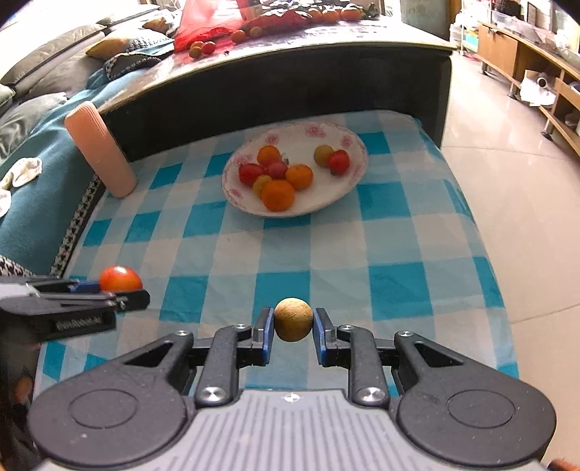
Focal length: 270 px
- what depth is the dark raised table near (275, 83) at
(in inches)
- approximately 14.2 inches
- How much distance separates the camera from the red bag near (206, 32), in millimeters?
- approximately 588 millimeters
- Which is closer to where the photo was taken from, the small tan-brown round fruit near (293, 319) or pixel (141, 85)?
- the small tan-brown round fruit near (293, 319)
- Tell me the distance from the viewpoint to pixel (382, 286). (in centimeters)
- approximately 24.4 centimeters
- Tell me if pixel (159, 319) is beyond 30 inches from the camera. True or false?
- false
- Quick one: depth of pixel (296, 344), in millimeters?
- approximately 232 millimeters
